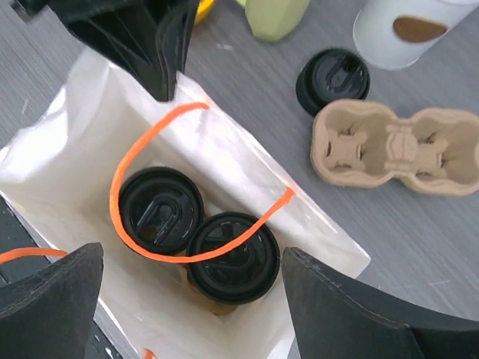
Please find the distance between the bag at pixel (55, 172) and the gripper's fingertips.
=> 15.7 centimetres.
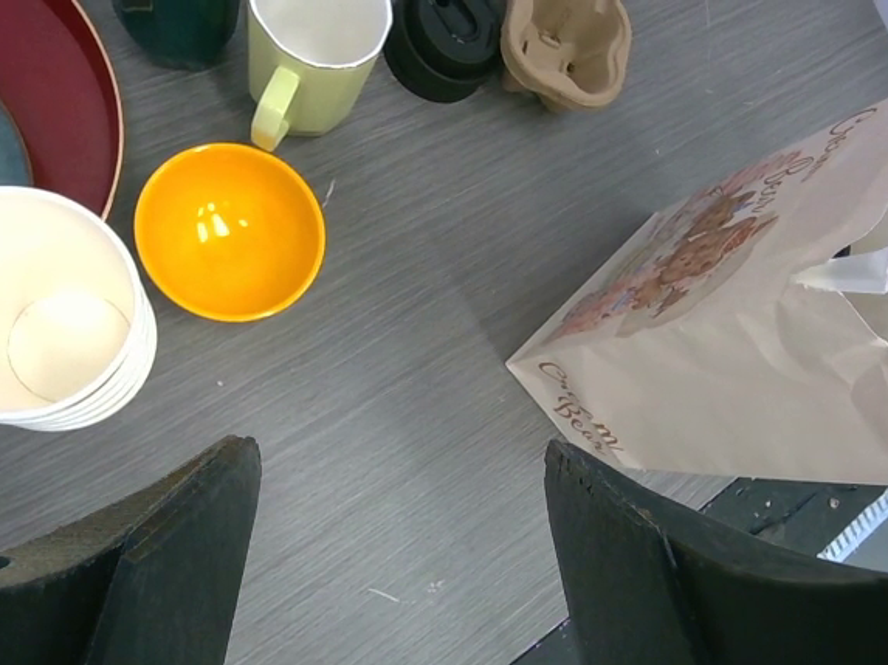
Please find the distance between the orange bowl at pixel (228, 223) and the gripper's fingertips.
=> 30.4 centimetres.
